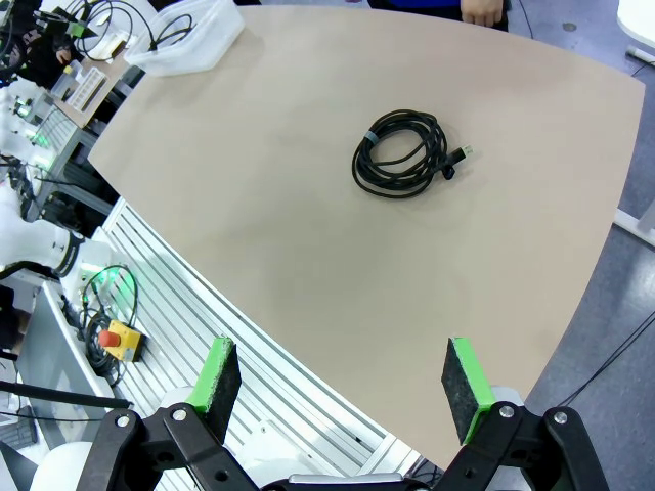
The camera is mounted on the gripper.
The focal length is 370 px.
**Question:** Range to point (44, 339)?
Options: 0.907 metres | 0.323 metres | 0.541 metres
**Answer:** 0.907 metres

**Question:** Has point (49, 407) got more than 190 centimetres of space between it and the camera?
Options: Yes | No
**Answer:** No

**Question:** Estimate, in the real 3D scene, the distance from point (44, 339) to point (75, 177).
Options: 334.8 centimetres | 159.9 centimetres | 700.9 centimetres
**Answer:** 159.9 centimetres

